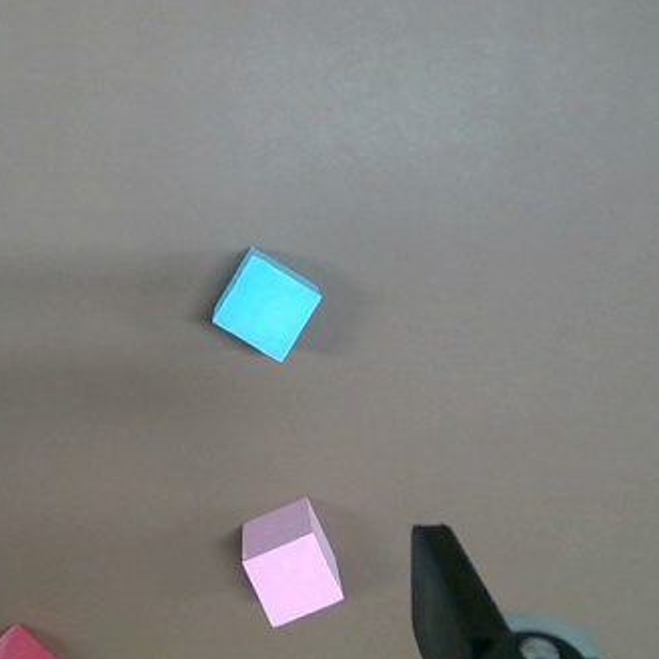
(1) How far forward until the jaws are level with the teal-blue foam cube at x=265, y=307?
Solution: The teal-blue foam cube at x=265, y=307 is 40.6 centimetres ahead.
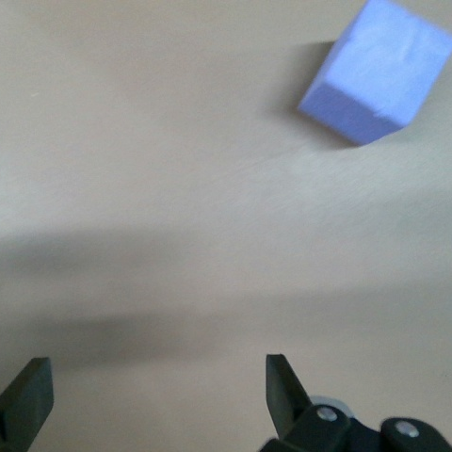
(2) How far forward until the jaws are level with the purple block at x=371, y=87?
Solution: The purple block at x=371, y=87 is 7.9 centimetres ahead.
